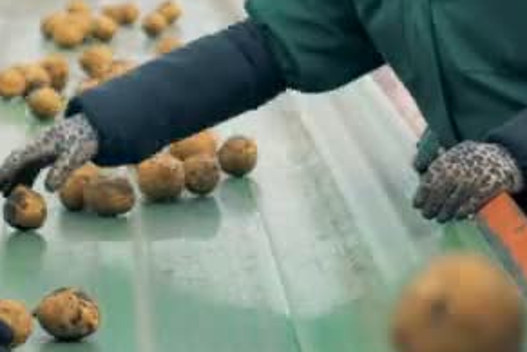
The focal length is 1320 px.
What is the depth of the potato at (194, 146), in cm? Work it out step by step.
Opposite edges: (169, 149), (218, 141)
True size ≈ 11.2 cm
Size in the image = √((218 - 169)² + (149 - 141)²) = 50 px
Distance = focal length × true size / size in the image = 1320 × 11.2 / 50 = 295.7 cm
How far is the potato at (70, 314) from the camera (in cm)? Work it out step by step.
Opposite edges: (33, 313), (100, 313)
True size ≈ 10.7 cm
Size in the image = 100 - 33 = 67 px
Distance = focal length × true size / size in the image = 1320 × 10.7 / 67 = 210.8 cm
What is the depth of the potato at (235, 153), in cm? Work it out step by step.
Opposite edges: (237, 134), (237, 177)
True size ≈ 9.3 cm
Size in the image = 177 - 134 = 43 px
Distance = focal length × true size / size in the image = 1320 × 9.3 / 43 = 285.5 cm
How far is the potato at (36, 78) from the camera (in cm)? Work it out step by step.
Opposite edges: (18, 65), (26, 95)
True size ≈ 8.2 cm
Size in the image = √((26 - 18)² + (95 - 65)²) = 31 px
Distance = focal length × true size / size in the image = 1320 × 8.2 / 31 = 349.2 cm
